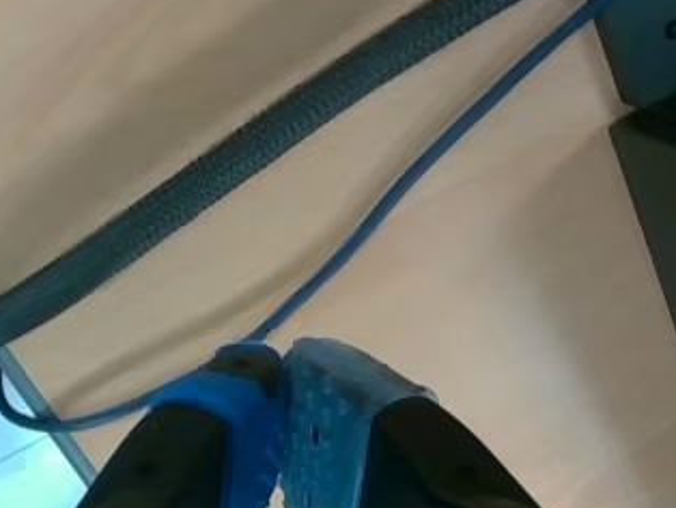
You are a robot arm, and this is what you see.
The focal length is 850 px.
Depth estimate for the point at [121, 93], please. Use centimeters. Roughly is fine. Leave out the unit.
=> 28
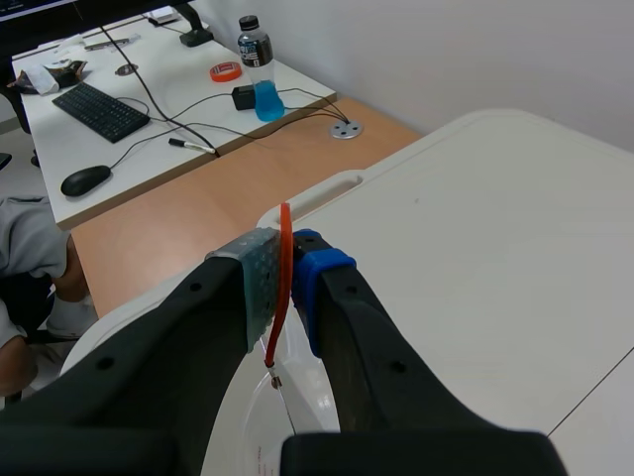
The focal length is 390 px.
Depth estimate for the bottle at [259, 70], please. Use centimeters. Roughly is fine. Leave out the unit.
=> 86
